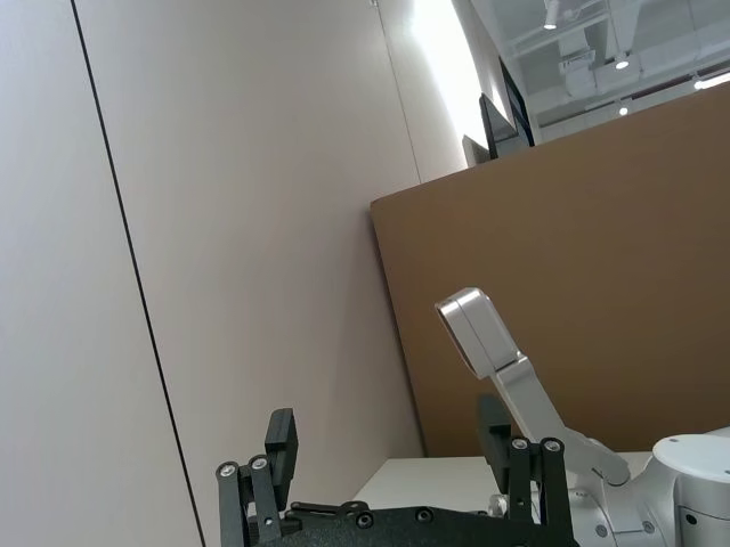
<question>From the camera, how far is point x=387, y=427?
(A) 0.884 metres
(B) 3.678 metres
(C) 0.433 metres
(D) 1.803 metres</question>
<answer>(A)</answer>
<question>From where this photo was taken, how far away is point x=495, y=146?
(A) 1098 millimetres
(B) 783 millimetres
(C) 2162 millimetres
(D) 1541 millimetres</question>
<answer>(C)</answer>
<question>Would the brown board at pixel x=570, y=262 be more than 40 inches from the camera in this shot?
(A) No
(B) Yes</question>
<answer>(A)</answer>
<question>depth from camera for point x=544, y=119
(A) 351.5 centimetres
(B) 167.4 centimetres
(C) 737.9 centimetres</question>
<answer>(A)</answer>
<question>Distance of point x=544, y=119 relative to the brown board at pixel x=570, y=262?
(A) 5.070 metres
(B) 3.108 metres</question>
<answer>(B)</answer>
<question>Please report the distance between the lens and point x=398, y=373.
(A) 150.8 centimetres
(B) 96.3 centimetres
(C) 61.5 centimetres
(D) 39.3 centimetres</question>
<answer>(B)</answer>
